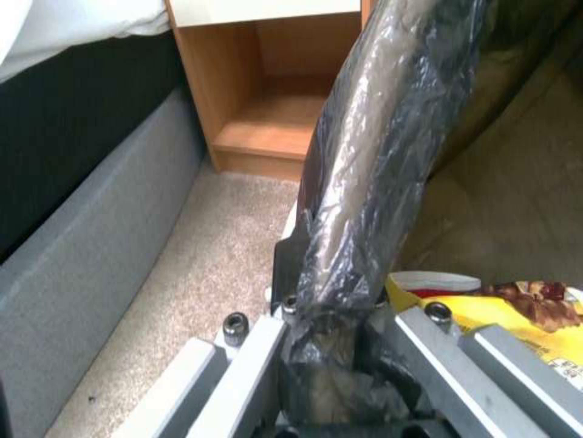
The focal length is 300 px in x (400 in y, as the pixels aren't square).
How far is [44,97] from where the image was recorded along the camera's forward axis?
1.406 feet

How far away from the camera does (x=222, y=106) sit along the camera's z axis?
79.2cm

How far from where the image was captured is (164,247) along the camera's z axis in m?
0.69

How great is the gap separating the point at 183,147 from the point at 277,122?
24.5 cm

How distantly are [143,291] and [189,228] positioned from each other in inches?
5.89

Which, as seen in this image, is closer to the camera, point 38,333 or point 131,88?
point 38,333

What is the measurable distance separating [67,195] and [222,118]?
40.0 cm

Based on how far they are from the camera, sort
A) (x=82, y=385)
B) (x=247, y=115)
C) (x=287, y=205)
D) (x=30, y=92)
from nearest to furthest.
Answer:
(x=30, y=92) < (x=82, y=385) < (x=287, y=205) < (x=247, y=115)

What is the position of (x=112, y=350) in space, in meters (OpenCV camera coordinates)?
(-0.343, 0.185, 0.564)

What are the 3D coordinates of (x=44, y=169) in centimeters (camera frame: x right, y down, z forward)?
(-37.3, -5.8, 44.4)

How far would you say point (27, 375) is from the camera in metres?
0.45

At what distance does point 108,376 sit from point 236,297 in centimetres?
25.0

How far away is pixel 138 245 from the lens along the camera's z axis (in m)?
0.62

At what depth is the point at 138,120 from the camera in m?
0.59

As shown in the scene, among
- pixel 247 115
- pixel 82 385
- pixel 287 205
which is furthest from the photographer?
pixel 247 115

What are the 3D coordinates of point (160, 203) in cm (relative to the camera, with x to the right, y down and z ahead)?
(-29.4, -3.0, 66.5)

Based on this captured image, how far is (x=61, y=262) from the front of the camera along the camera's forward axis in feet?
1.55

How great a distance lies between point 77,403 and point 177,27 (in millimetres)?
571

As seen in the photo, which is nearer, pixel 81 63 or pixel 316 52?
pixel 81 63

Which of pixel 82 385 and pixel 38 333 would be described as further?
pixel 82 385

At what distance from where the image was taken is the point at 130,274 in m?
0.61

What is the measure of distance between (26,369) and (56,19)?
387 millimetres

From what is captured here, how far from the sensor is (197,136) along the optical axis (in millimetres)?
783
